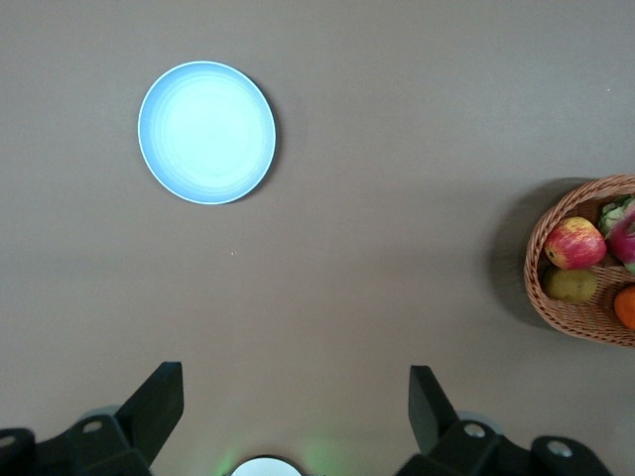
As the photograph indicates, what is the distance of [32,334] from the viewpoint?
0.656 metres

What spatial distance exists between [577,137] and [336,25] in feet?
1.269

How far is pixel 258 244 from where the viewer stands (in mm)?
609

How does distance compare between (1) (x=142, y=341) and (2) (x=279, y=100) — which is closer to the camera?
(2) (x=279, y=100)

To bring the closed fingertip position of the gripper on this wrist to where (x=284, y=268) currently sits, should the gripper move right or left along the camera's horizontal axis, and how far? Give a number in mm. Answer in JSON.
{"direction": "left", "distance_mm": 48}

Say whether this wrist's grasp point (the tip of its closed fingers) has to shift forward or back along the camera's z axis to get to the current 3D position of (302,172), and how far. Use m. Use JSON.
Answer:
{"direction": "forward", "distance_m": 0.418}

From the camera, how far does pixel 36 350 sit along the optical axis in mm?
662

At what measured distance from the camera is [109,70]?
554mm

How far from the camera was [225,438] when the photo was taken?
69.5 cm

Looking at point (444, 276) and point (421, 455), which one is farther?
point (444, 276)

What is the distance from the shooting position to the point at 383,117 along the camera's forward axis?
56.1 cm

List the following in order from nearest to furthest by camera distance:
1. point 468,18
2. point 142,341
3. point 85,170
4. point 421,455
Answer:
point 421,455, point 468,18, point 85,170, point 142,341

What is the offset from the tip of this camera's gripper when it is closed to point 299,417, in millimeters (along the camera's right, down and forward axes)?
(-28, 250, 517)

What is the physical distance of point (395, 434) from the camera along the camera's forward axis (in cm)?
68.4

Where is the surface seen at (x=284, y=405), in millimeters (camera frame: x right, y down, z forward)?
(-64, 287, 675)

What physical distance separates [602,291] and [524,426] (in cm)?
27.4

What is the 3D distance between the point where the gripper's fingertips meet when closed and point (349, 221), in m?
0.447

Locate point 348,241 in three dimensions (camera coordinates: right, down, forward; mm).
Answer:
(44, -1, 605)

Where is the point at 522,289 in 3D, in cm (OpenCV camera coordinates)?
(32.5, 7.6, 61.6)

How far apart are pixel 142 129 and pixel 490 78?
1.658 ft

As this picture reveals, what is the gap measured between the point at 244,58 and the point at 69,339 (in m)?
0.550

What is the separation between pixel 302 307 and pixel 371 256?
142 millimetres

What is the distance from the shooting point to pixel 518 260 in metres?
0.606

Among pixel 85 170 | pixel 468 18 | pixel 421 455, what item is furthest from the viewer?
pixel 85 170

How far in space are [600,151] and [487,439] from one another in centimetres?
62.2

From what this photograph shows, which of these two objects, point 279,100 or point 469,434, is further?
point 279,100

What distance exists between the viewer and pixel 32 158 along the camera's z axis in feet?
1.922
